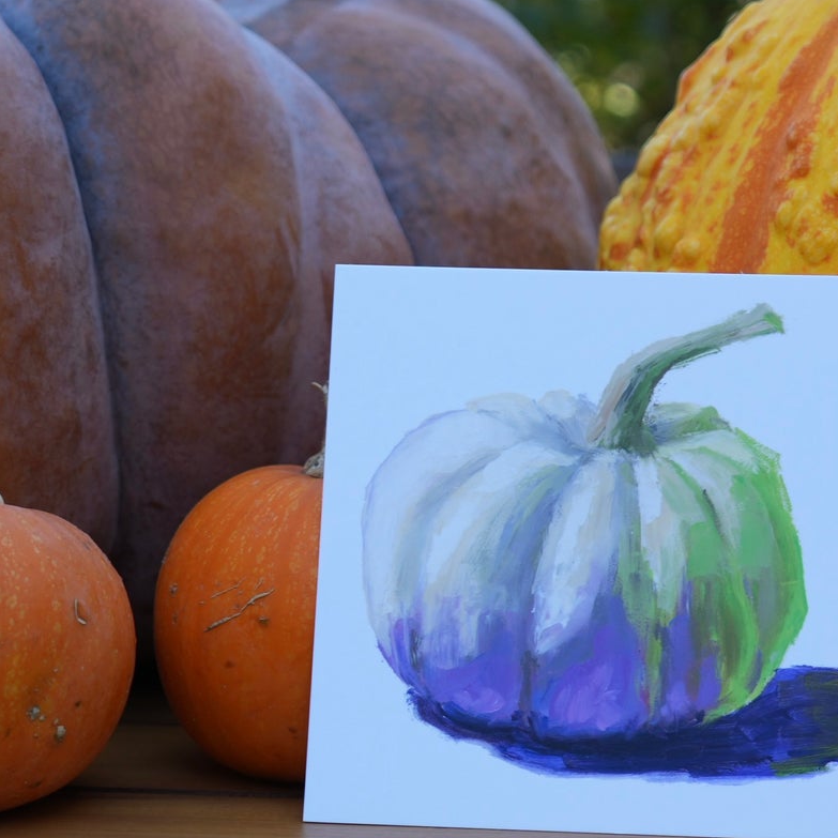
Guess how far the small orange pumpkin at column 244, row 620 is from the lens.
=> 0.712 metres, roughly.
Guess how far the white pumpkin postcard is from the lens.
=> 0.701 metres, roughly.
Guess how far the surface at column 428, row 167 is from the lens.
=> 0.898 metres, roughly.
Guess how far the surface at column 477, row 154 is from the lens.
=> 0.910 metres, roughly.
Guess how far the surface at column 338, row 3 is from the lens.
=> 0.945 metres, roughly.
Guess how far the surface at column 136, row 385 is from the lens.
=> 0.809 metres, roughly.
